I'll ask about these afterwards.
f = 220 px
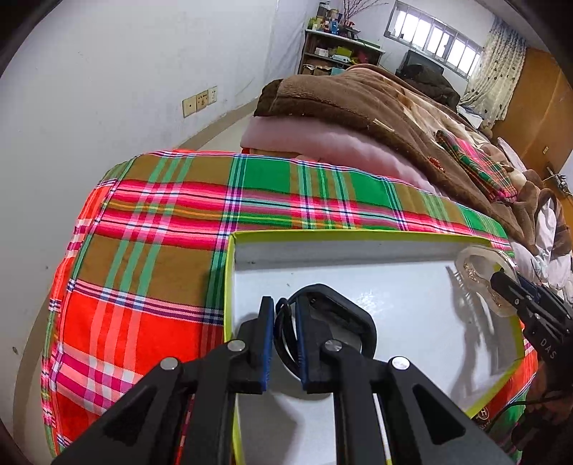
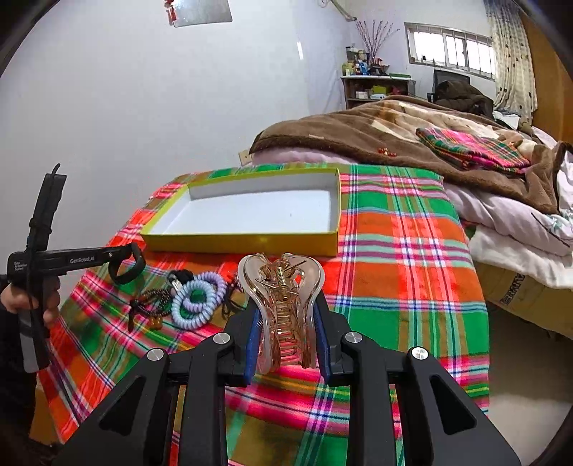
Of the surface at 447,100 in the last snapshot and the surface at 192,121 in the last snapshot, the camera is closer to the surface at 192,121 in the last snapshot.
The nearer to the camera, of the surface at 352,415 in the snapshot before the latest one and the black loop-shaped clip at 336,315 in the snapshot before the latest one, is the surface at 352,415 in the snapshot before the latest one.
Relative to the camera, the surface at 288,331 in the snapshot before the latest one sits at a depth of 0.111 m.
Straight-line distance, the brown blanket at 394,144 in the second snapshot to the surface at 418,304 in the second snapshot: 0.532 m.
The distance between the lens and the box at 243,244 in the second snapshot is 0.245 m.
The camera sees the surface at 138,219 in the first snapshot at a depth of 0.155 m.
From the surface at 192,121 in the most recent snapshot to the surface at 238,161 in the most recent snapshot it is 0.401 m.
